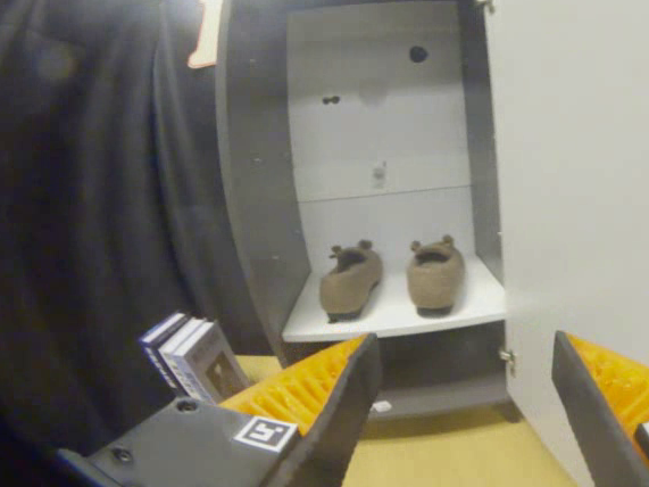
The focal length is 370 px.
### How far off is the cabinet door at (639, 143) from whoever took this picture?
Around 15.7 cm

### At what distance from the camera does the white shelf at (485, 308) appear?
Around 49.4 cm

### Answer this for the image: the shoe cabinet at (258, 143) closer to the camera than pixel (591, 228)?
No

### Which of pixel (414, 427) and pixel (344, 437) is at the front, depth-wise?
Pixel (344, 437)

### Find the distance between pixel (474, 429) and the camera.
Around 59.9 cm

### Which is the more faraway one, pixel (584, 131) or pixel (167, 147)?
Pixel (167, 147)

